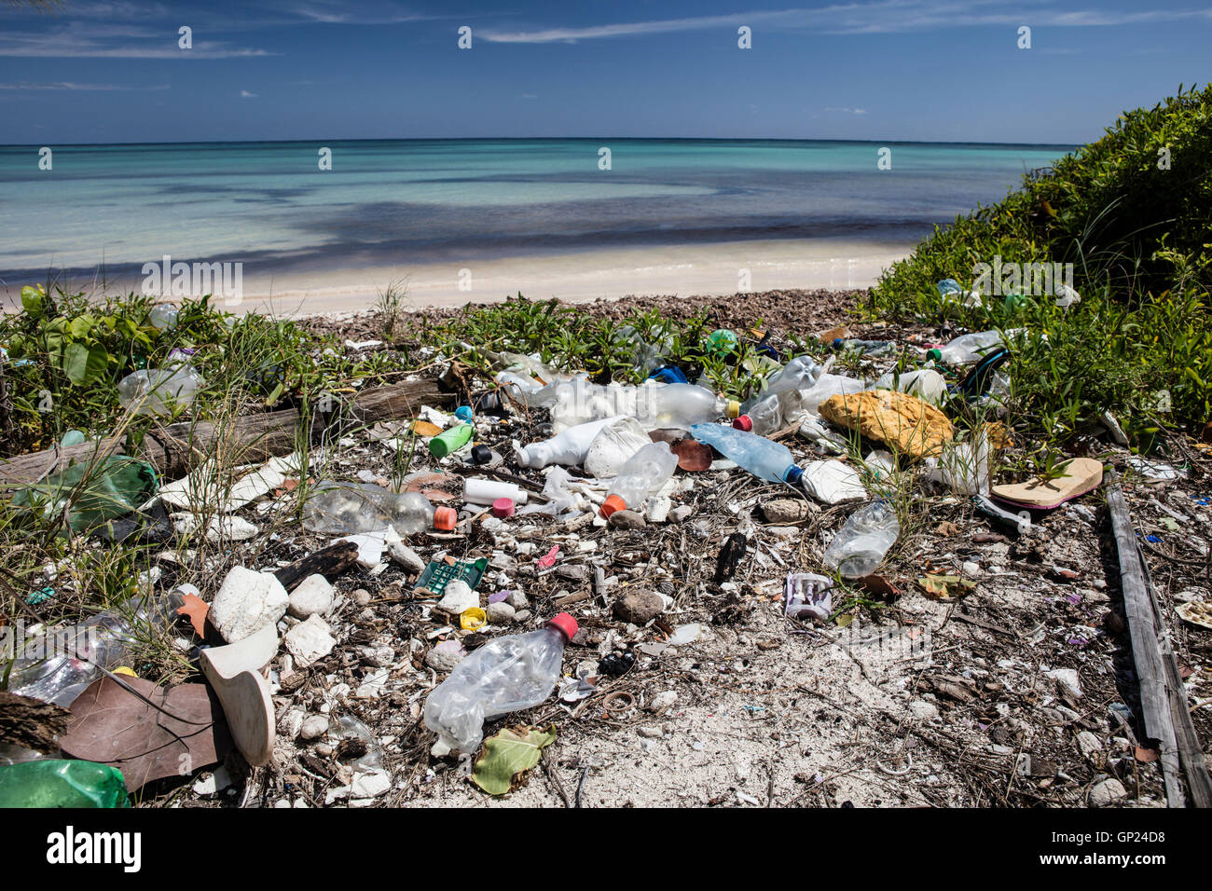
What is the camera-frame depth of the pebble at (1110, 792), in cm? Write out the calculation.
Edge pixels: (1087, 799), (1127, 791)
Actual size parallel to the image plane ≈ 8.9 cm
Size in pixels = √((1127 - 1087)² + (799 - 791)²) = 41 px
Focal length ≈ 680 px
Depth = focal length · actual size / size in pixels = 680 · 8.9 / 41 = 147.6 cm
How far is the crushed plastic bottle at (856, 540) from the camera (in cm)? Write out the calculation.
Edge pixels: (888, 504), (840, 574)
Actual size parallel to the image plane ≈ 28.4 cm
Size in pixels = √((888 - 840)² + (574 - 504)²) = 85 px
Depth = focal length · actual size / size in pixels = 680 · 28.4 / 85 = 227.2 cm
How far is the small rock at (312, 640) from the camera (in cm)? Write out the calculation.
Edge pixels: (288, 652), (330, 627)
Actual size parallel to the image plane ≈ 13.6 cm
Size in pixels = √((330 - 288)² + (652 - 627)²) = 49 px
Depth = focal length · actual size / size in pixels = 680 · 13.6 / 49 = 188.7 cm
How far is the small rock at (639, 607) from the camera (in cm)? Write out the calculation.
Edge pixels: (613, 607), (664, 607)
Actual size parallel to the image plane ≈ 15.8 cm
Size in pixels = 664 - 613 = 51 px
Depth = focal length · actual size / size in pixels = 680 · 15.8 / 51 = 210.7 cm
